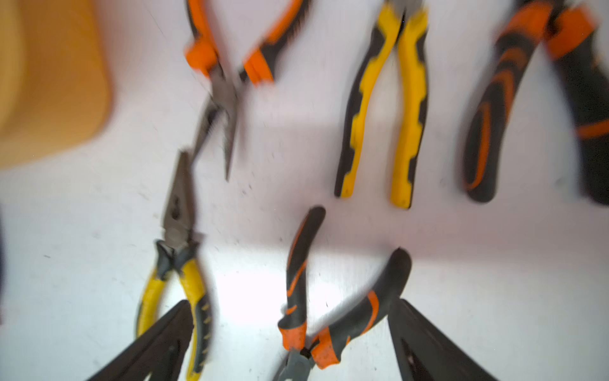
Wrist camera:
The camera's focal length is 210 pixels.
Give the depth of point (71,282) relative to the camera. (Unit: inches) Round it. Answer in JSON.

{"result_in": 7}

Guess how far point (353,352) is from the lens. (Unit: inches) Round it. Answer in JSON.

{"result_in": 6}

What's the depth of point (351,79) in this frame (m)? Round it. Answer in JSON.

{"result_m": 0.16}

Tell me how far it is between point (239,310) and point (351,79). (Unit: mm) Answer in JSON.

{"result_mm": 189}

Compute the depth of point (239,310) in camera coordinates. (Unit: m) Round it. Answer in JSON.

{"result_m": 0.17}

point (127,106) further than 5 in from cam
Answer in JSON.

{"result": true}

